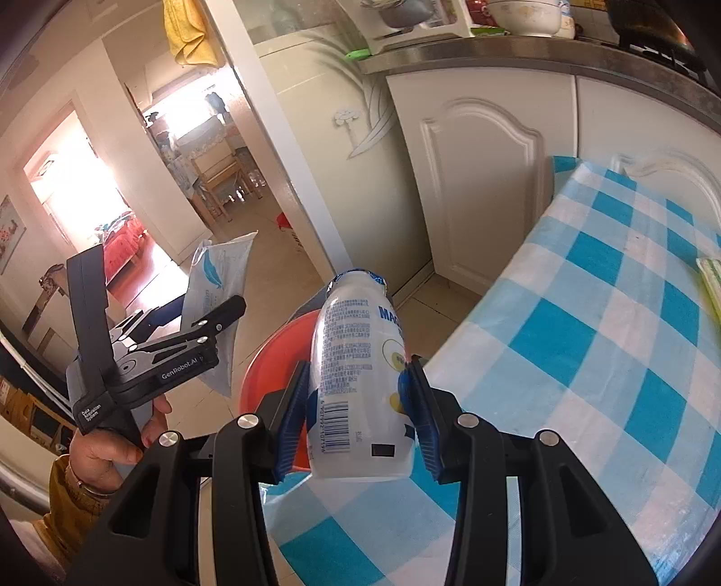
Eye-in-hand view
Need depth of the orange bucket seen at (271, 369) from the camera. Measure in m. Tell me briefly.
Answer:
Close to 0.366 metres.
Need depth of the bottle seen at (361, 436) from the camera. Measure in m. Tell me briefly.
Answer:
Close to 0.082 metres.
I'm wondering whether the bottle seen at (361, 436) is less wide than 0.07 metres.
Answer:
yep
